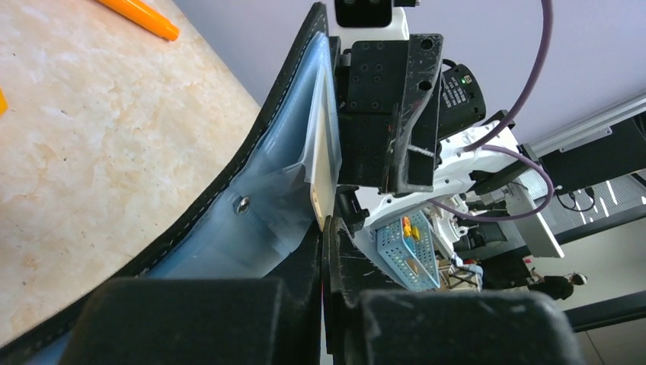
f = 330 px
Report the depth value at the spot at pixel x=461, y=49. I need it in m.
0.662

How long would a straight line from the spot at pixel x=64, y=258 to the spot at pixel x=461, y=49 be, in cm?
71.3

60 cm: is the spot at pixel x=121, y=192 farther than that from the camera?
No

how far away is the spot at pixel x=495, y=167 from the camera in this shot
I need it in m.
0.486

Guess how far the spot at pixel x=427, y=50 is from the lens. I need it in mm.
204

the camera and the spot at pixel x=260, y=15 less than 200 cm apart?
Yes

